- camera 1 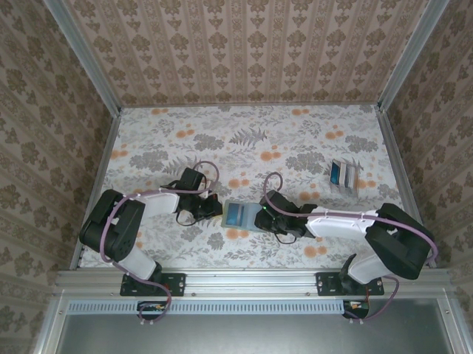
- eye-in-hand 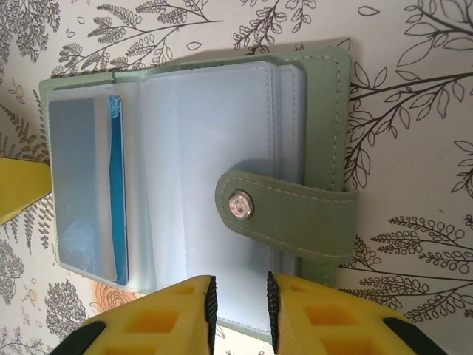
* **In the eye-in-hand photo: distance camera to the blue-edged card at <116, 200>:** 13 cm
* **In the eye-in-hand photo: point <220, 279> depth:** 11 cm
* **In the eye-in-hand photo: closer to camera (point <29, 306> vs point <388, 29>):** point <388, 29>
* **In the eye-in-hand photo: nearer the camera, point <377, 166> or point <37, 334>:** point <377, 166>
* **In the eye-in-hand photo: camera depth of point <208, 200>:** 10 cm
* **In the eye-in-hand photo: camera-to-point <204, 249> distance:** 11 cm
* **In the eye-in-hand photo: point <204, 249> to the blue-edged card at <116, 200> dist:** 5 cm
